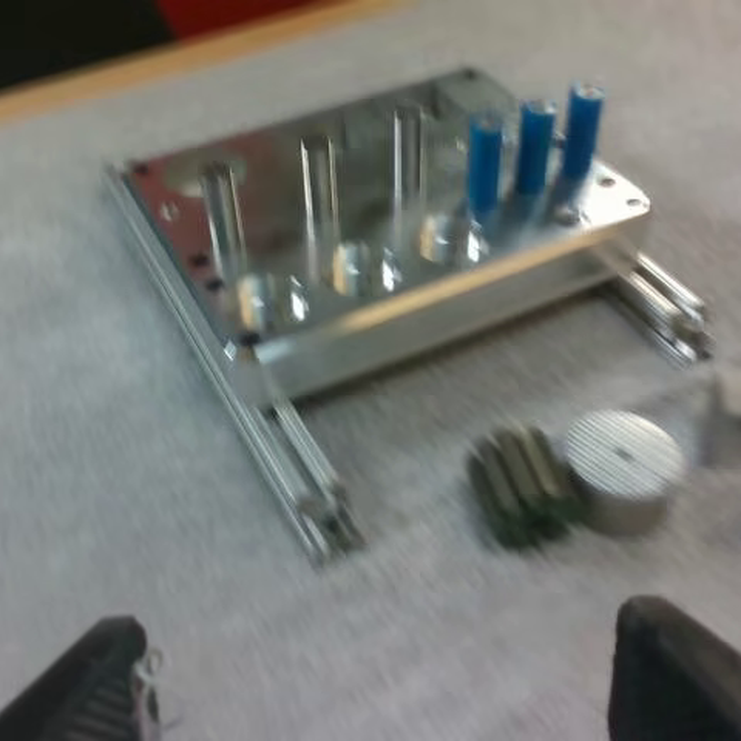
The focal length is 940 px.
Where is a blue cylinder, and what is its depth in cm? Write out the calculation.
Location: (587, 96)
Edge pixels: (573, 180), (588, 86)
Size in the image = √((588 - 573)² + (180 - 86)²) = 95 px
Real size ≈ 5.0 cm
Distance from the camera = focal length · real size / size in the image = 940 · 5.0 / 95 = 49.5 cm
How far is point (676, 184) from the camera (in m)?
0.597
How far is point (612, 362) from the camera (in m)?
0.488
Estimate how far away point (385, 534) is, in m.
0.417
